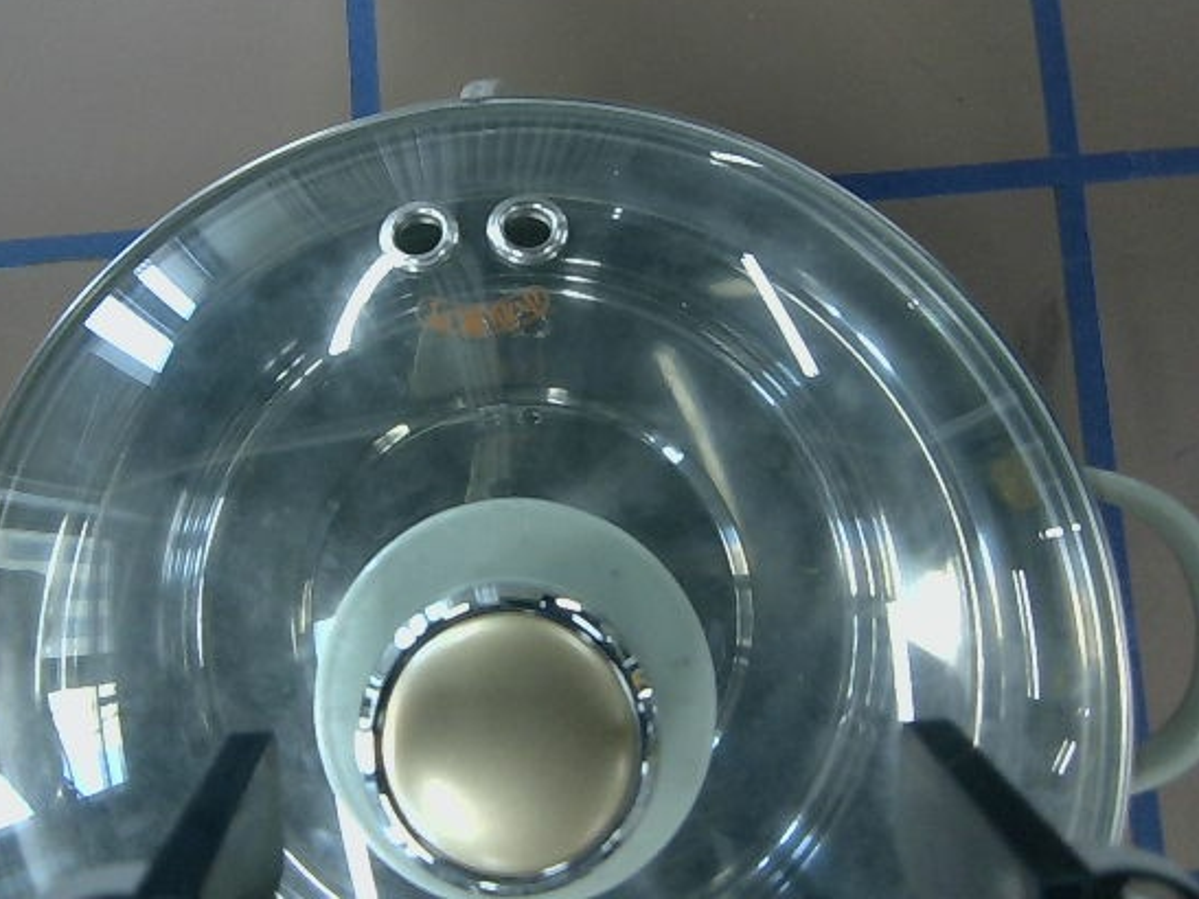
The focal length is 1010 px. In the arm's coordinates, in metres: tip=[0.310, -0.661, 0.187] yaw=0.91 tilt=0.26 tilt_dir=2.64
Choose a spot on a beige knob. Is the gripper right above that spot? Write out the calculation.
Beige knob: pixel (511, 729)
Spot straight below the gripper: (581, 747)
Error right in the picture ~ -0.011 m
Error up in the picture ~ 0.006 m
Picture right, in the arm's axes = (cos(yaw), sin(yaw)) = (cos(0.91), sin(0.91)) = (0.614, 0.790)
Picture up, in the arm's axes = (-sin(yaw), cos(yaw)) = (-0.790, 0.614)
Move = error right * picture right + error up * picture up = -0.011 * (0.614, 0.790) + 0.006 * (-0.790, 0.614) = (-0.011, -0.005) m
Goal = tip + move = (0.310, -0.661) + (-0.011, -0.005) = (0.299, -0.666) m
Distance to move = sqrt((-0.011)**2 + (-0.005)**2) = 0.012 m
Lined up (within 0.02 m)? 0.012 < 0.02, so yes
